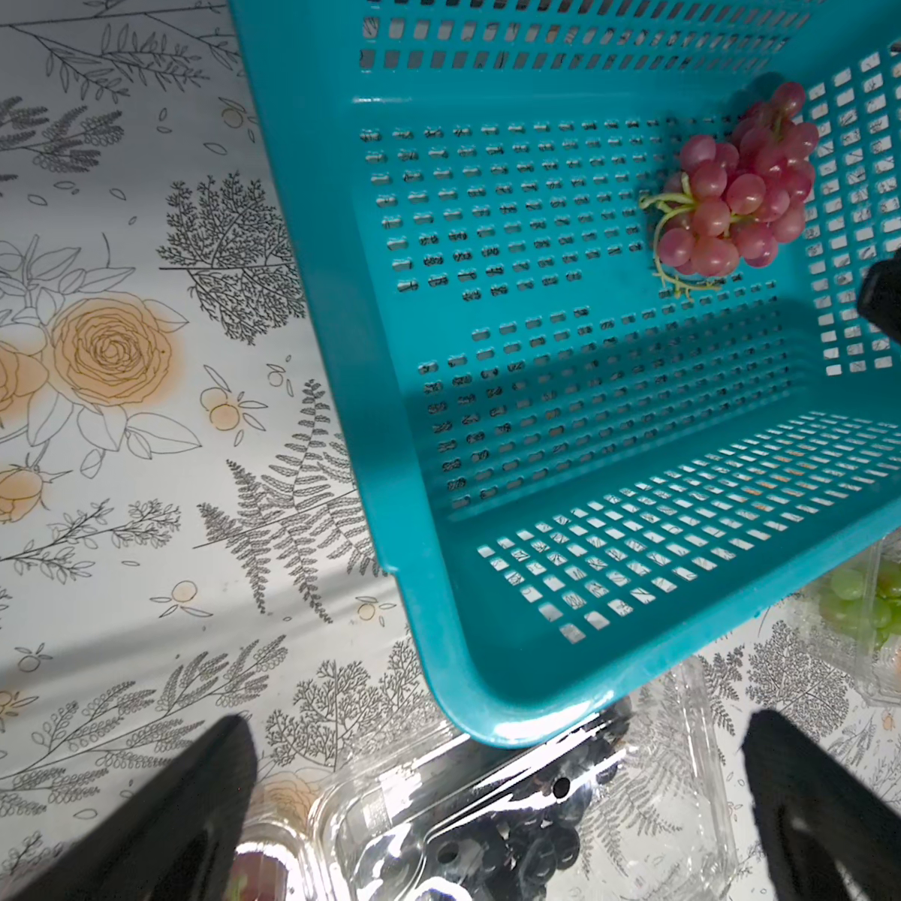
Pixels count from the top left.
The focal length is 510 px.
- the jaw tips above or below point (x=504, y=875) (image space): above
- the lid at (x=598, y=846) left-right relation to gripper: right
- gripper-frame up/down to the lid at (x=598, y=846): down by 23cm
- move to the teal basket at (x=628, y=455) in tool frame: right by 8cm, down by 5cm and forward by 19cm
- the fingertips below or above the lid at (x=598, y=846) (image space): above
